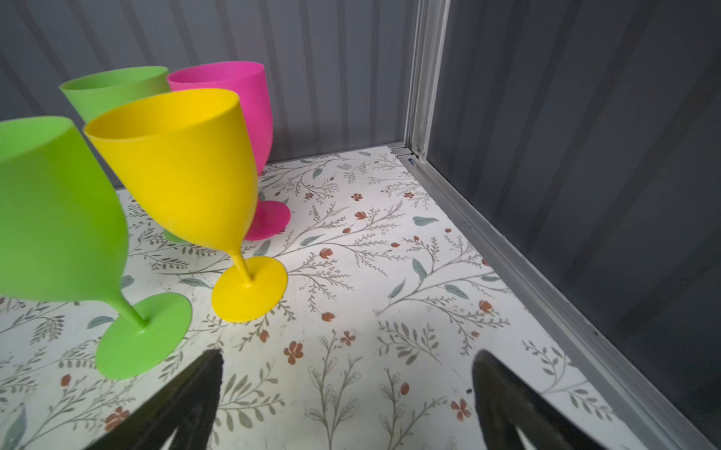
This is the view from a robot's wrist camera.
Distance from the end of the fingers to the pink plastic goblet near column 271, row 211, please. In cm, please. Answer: 27.6 cm
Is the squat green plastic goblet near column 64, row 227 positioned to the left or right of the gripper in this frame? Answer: left
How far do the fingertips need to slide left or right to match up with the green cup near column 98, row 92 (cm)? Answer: 19.9 cm left
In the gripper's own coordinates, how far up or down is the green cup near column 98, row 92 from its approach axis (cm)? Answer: 8.2 cm up
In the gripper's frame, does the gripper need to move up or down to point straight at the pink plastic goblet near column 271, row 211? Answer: down
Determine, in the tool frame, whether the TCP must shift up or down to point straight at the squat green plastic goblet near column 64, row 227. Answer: up
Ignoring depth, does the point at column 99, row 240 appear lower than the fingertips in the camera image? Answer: nope
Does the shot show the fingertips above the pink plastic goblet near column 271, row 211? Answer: nope
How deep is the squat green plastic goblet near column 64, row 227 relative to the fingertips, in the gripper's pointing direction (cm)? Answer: 6.0 cm
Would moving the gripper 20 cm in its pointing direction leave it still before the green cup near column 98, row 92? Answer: nope
